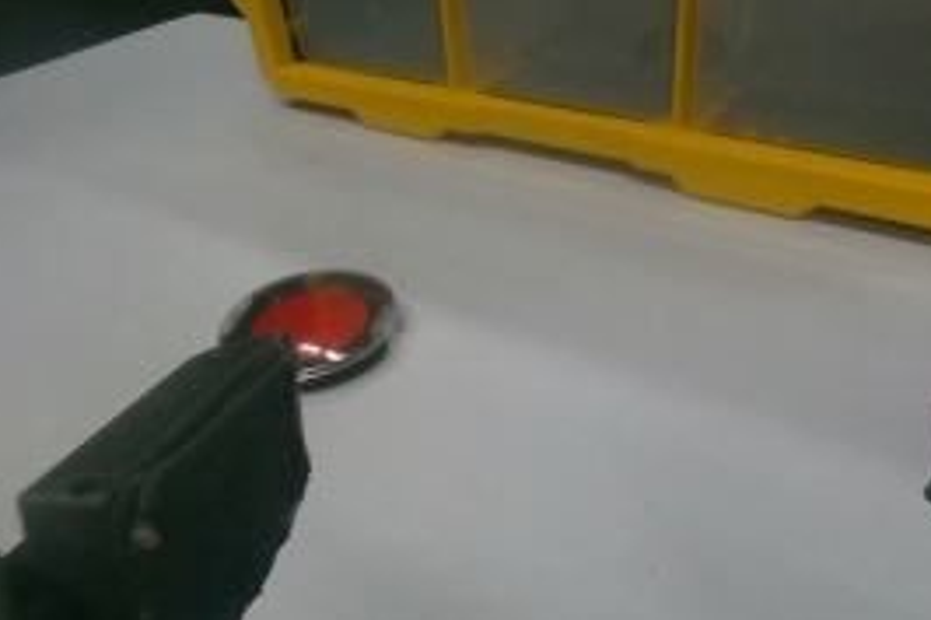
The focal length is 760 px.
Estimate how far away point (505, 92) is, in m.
0.376
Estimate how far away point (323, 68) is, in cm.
43.2
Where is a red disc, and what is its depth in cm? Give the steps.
Pixel: (320, 317)
Edge pixels: (253, 325), (365, 325)
Apparent size = 365 - 253 = 112 px
True size ~ 4.0 cm
Distance from the camera = focal length * true size / apparent size = 760 * 4.0 / 112 = 27.1 cm
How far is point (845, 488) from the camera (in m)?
0.204
